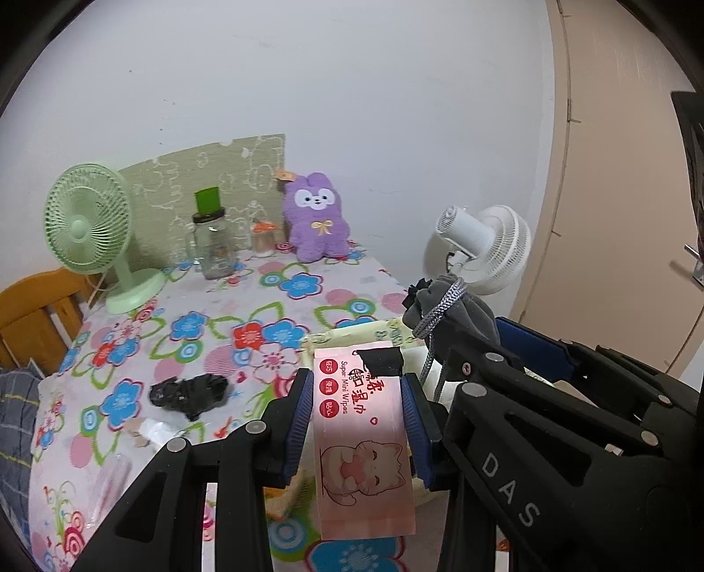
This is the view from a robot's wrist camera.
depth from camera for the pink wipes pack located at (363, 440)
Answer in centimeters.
about 9.7 centimeters
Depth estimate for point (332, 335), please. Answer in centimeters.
about 24.2 centimeters
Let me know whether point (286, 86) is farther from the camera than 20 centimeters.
yes
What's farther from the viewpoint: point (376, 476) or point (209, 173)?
point (209, 173)
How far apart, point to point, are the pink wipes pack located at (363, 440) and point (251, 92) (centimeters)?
about 68.2 centimeters
